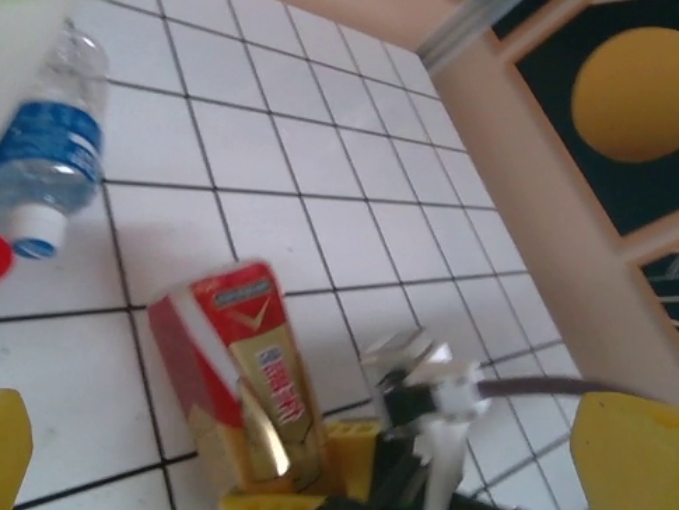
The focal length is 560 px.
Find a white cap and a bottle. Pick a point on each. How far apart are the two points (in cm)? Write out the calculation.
White cap: at (35, 223), depth ≈ 31.0 cm
Bottle: at (45, 170), depth ≈ 32.0 cm
Difference in the image plane ≈ 3.1 cm
Depth difference = 32.0 - 31.0 = 1.0 cm
Total distance = √(difference in the image plane² + depth difference²) = √(3.1² + 1.0²) = 3.3 cm
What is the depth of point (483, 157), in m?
0.89
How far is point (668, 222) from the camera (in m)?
0.70
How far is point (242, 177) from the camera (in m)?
0.50
